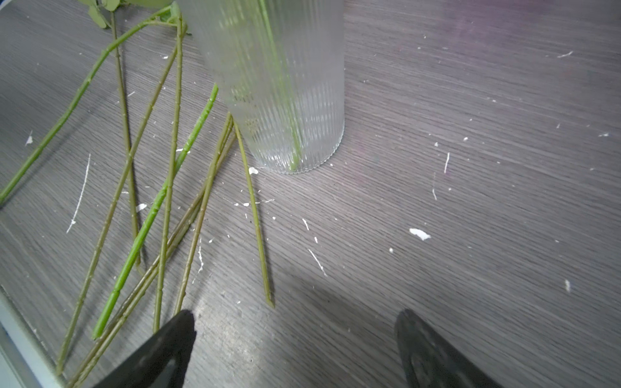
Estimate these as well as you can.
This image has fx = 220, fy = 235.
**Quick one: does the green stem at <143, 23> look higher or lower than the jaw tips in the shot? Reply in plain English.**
In the shot, the green stem at <143, 23> appears higher than the jaw tips.

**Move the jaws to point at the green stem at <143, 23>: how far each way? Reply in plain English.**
Lining up the fingers on the green stem at <143, 23> means moving them 6.7 inches to the left and 5.6 inches up.

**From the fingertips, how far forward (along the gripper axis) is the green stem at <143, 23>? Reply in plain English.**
In the pointing direction, the distance still to close between the jaws and the green stem at <143, 23> is 9.6 inches.

